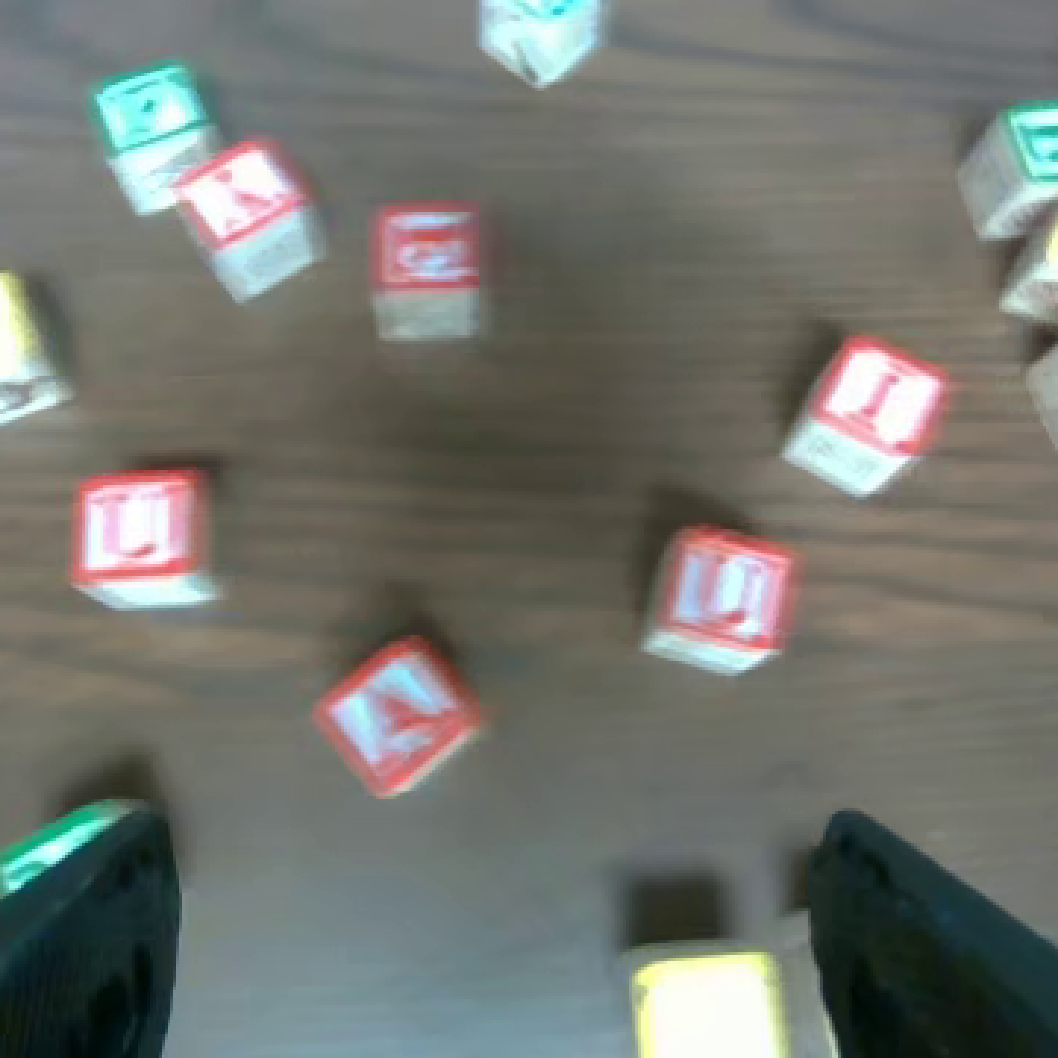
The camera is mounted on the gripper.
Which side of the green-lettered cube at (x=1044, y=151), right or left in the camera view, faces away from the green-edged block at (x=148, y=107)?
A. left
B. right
B
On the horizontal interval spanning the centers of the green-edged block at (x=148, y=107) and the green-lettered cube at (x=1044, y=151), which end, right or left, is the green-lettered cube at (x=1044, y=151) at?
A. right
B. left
A
